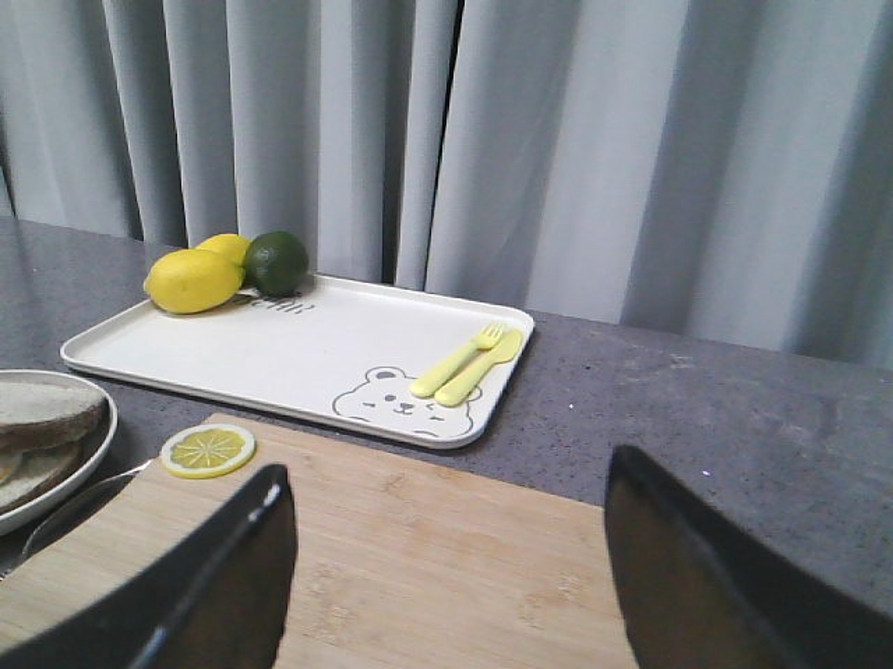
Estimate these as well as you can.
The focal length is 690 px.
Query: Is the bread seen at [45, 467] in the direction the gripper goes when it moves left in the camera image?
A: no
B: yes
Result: B
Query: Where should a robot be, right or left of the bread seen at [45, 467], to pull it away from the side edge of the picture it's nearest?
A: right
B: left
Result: A
